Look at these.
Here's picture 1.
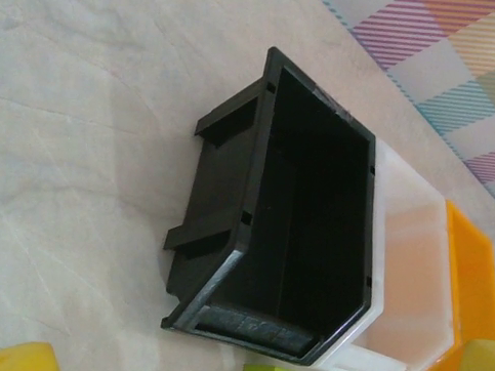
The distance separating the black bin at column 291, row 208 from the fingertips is 262 millimeters.
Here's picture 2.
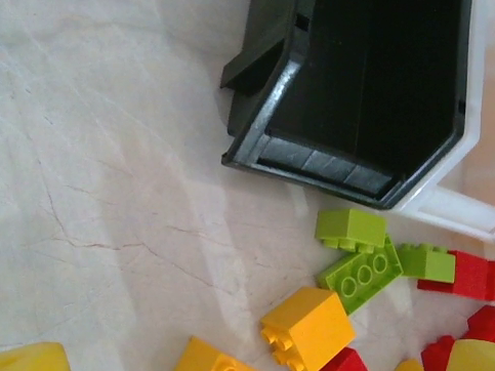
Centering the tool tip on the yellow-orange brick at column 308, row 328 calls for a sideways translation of 30 millimeters to the right.
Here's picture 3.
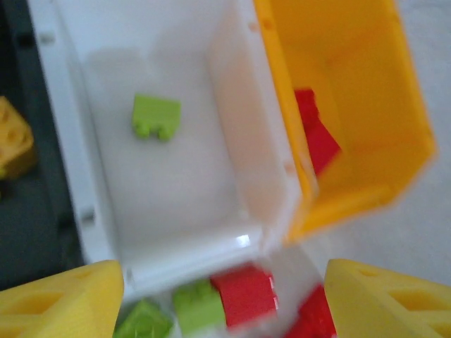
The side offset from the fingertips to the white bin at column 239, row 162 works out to 14 millimeters to the right.
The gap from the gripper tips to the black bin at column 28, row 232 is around 163 millimeters.
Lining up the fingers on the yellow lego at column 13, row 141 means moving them 120 millimeters to the left and 18 millimeters up.
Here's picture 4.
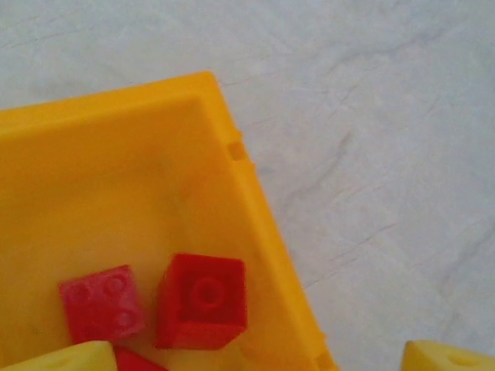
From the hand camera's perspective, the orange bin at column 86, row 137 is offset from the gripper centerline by 31 millimeters up.
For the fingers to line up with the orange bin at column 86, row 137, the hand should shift 63 millimeters to the left.
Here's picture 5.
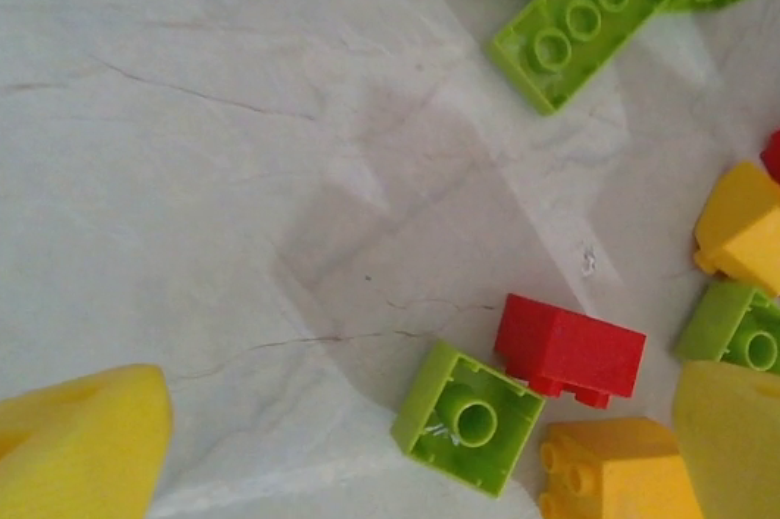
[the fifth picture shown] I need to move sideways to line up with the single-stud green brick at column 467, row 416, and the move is 14 millimeters to the right.
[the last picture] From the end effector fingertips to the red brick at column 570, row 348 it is 83 millimeters.
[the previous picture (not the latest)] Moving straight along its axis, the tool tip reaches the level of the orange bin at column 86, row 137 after 78 millimeters.
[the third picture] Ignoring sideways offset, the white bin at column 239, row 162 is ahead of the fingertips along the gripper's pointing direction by 128 millimeters.
